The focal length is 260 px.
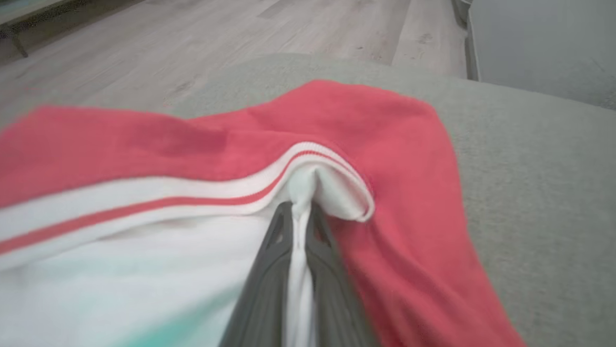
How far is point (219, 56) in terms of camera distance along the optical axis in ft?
3.462

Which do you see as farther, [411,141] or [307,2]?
[307,2]

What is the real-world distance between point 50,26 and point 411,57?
1.807m

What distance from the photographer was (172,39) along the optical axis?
1.158 m

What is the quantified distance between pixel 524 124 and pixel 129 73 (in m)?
1.183

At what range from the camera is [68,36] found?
118.4cm

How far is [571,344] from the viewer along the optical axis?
8.7 cm

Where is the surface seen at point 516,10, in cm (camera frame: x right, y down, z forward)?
(52.3, -40.9, 66.0)

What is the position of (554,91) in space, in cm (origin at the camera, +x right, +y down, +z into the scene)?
(38.7, -12.9, 40.9)

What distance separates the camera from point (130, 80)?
92.1 cm

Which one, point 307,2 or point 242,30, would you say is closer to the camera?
point 242,30

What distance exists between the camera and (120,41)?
3.748ft

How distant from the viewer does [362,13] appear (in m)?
1.435

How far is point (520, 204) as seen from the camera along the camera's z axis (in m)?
0.130

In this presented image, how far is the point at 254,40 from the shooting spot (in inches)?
45.89

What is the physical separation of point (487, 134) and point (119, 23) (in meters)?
1.726

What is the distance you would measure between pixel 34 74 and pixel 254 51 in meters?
0.875

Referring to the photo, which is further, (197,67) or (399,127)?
(197,67)

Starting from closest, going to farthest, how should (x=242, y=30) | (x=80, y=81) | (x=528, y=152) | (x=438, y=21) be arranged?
(x=528, y=152), (x=80, y=81), (x=242, y=30), (x=438, y=21)

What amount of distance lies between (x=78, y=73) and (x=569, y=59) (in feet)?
4.663

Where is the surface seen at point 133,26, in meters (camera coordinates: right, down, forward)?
(-0.871, -0.740, 1.266)

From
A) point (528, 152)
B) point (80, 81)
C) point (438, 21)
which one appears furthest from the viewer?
point (438, 21)

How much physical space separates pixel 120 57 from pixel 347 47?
948 mm
